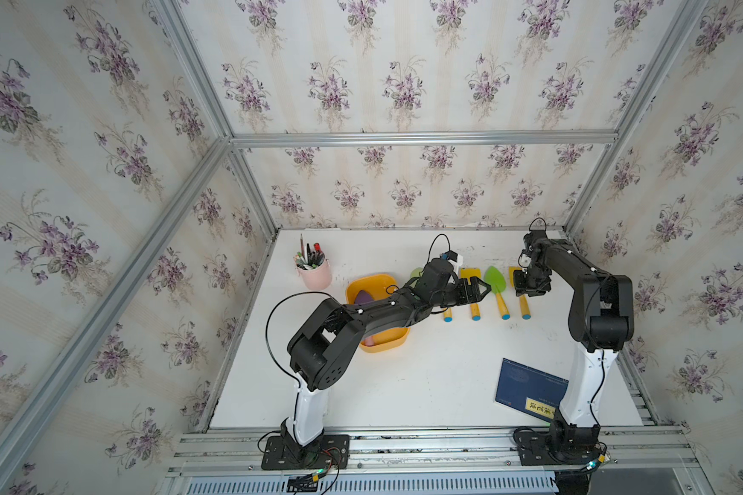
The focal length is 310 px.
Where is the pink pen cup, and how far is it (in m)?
(312, 266), 0.958 m
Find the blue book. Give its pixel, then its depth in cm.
(538, 393), 83.6 cm
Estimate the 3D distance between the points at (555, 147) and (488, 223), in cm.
37.3
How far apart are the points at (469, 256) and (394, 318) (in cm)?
59.0
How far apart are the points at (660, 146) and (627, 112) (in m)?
0.150
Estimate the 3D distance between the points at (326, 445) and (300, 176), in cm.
83.2
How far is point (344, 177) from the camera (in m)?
1.098
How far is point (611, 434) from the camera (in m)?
0.785
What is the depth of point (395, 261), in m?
1.137
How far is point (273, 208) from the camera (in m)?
1.184
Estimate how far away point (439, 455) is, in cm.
75.1
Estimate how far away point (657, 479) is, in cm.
72.3
